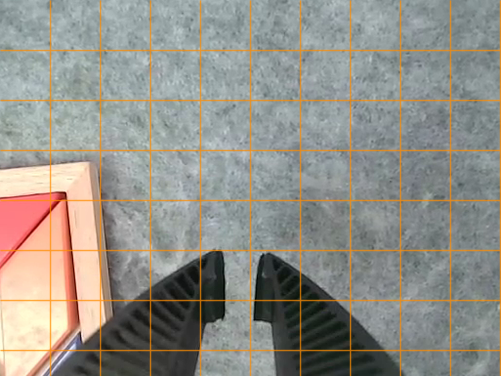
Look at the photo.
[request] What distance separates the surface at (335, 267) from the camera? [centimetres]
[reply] 17.5 centimetres
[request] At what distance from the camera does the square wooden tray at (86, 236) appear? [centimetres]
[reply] 16.4 centimetres
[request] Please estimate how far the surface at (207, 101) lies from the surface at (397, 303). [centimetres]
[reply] 11.1 centimetres
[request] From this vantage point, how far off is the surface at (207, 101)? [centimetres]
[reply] 17.7 centimetres
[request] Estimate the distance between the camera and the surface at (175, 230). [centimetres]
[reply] 17.3 centimetres
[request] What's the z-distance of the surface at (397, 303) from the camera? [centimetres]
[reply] 17.4 centimetres
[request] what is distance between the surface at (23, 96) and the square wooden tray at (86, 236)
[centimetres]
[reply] 6.1 centimetres
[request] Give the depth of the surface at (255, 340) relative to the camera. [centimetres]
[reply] 17.4 centimetres
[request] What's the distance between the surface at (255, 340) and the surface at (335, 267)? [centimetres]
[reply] 4.3 centimetres
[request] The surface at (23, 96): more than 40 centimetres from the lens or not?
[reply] nope
